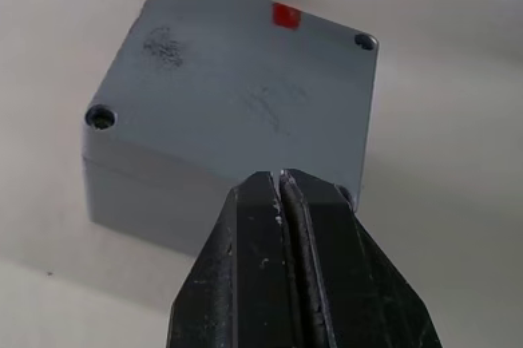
Q1. Confirm or deny: the lid is wider than 6in.
[A] No
[B] Yes
A1. A

